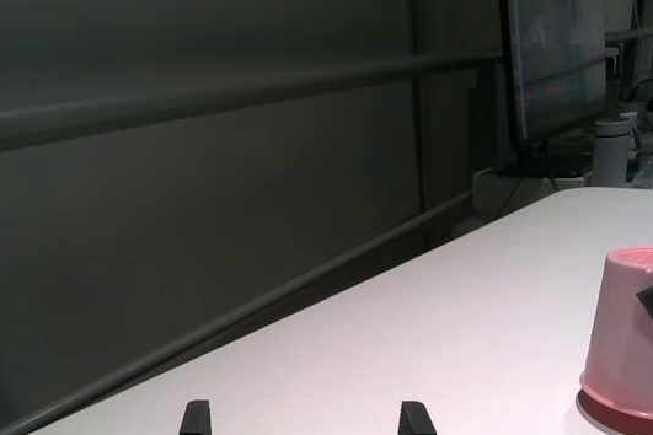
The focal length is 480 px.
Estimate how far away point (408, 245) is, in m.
1.46
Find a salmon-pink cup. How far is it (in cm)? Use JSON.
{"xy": [630, 377], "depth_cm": 26.0}
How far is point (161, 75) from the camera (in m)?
0.86
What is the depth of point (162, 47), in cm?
84.9
